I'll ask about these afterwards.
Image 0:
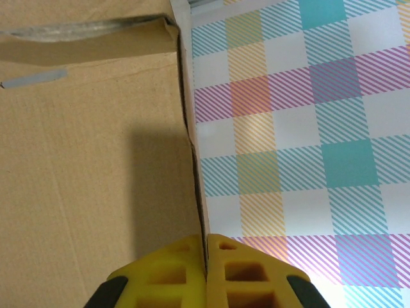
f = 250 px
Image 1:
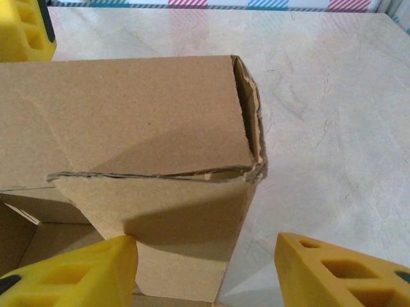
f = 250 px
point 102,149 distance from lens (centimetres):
6.9
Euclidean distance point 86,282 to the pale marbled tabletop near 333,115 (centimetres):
31.0
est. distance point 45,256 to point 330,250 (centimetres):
19.9
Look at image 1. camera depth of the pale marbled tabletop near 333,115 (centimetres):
29.8
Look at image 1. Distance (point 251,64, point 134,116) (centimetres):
33.0
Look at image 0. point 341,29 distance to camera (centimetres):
53.8
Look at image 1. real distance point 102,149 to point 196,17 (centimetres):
48.6
